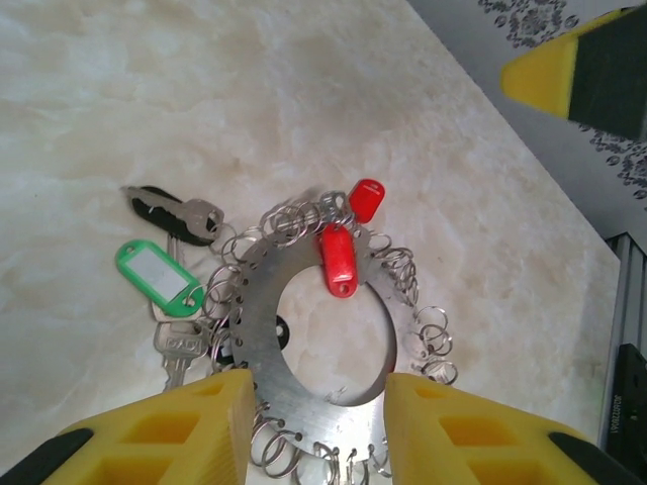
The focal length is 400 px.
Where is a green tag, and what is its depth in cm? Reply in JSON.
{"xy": [145, 263], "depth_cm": 20.0}
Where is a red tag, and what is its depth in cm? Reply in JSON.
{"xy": [367, 196], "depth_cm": 28.9}
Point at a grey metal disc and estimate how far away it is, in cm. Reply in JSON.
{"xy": [347, 428], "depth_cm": 21.4}
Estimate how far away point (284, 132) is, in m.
0.290
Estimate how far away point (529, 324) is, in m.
0.352
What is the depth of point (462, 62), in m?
0.571
